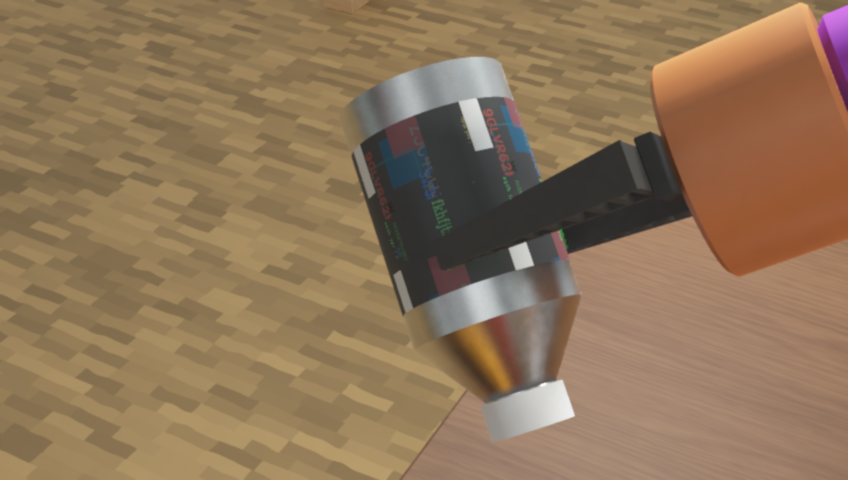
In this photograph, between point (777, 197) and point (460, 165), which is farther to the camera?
point (460, 165)

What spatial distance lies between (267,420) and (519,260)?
1.085 meters

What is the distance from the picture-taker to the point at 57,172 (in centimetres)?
186.6

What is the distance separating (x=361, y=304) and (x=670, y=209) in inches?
47.34

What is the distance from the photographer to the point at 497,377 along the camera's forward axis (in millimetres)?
393

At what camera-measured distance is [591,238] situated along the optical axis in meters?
0.433

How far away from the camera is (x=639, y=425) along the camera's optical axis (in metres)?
0.533

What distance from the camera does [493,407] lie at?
0.398 meters

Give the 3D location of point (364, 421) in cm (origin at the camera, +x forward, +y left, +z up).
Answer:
(142.7, 7.2, -22.1)

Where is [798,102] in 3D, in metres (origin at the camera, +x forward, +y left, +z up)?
(0.336, -0.107, 0.039)

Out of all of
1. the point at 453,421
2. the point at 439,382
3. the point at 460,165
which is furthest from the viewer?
the point at 439,382

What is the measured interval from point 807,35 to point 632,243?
310 mm

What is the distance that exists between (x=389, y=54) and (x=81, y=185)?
2.129ft

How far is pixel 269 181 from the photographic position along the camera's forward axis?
6.066 feet

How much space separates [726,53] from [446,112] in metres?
0.093

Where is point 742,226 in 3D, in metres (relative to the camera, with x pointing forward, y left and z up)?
(0.351, -0.095, 0.004)

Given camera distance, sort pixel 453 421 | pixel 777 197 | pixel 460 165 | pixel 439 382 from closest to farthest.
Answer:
pixel 777 197
pixel 460 165
pixel 453 421
pixel 439 382

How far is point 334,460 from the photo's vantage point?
1.376m

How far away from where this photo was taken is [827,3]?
2387mm

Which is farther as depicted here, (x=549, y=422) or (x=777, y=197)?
(x=549, y=422)

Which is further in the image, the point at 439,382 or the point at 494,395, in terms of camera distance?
the point at 439,382

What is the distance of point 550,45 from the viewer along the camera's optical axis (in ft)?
7.315

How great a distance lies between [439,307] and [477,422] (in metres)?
0.159
